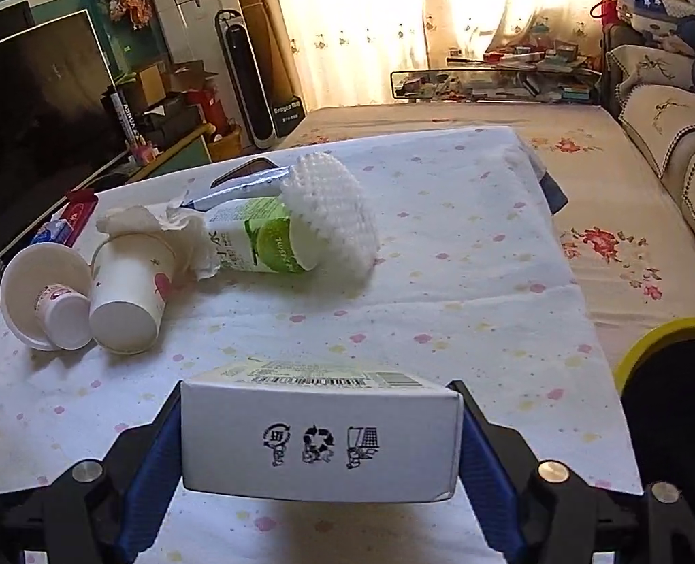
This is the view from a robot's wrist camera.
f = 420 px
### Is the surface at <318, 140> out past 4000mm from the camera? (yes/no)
No

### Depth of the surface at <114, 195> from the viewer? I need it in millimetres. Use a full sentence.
From the viewpoint of this photo, the surface at <114, 195> is 502mm away.

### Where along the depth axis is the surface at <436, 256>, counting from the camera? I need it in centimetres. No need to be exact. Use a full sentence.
The estimated depth of the surface at <436, 256> from the camera is 32cm.

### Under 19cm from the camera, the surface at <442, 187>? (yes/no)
No

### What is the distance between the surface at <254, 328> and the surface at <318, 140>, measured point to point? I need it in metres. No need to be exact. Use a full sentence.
A straight line from the surface at <254, 328> to the surface at <318, 140> would be 1.94m long.

